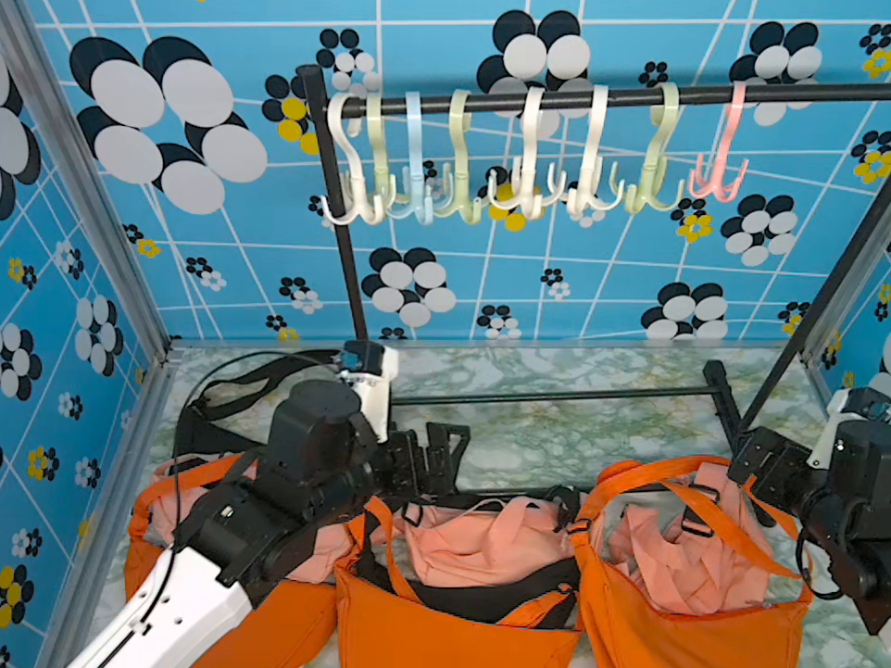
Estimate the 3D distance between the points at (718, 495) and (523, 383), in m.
0.391
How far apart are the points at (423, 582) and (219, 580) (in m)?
0.466
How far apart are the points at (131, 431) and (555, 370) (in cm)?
73.9
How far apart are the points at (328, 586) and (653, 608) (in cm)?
42.1
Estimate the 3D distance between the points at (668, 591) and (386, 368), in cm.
49.4
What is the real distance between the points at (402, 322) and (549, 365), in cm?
27.8
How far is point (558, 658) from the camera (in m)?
0.833
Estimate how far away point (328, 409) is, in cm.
52.2
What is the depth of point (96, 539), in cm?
104.4
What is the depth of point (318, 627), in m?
0.876
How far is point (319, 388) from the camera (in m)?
0.547
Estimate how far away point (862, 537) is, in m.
0.570
